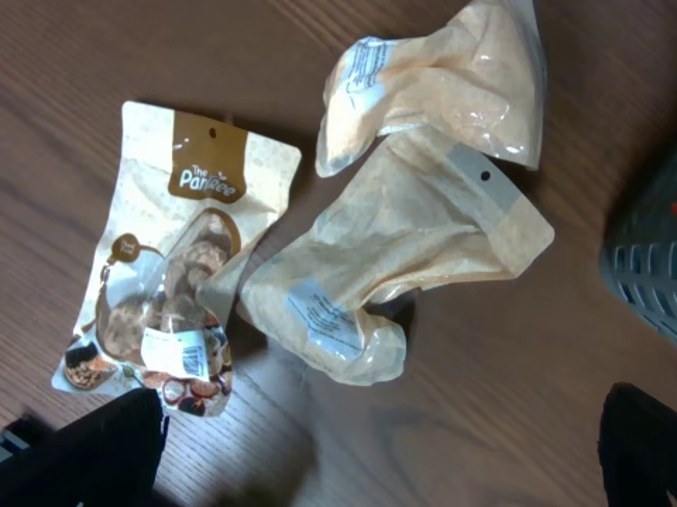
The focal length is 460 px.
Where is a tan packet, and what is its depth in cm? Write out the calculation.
Position in the image: (430, 224)
Opposite edges: (302, 356), (493, 166)
Apparent span = sqrt((493 - 302)**2 + (356 - 166)**2) = 269 px
True span ~ 20.2 cm
Distance = focal length * true span / apparent span = 460 * 20.2 / 269 = 34.5 cm
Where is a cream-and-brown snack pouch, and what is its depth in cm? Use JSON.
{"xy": [205, 171], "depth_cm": 35.8}
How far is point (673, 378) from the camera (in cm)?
38.3
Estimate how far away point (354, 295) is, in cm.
32.4
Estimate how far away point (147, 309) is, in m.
0.338
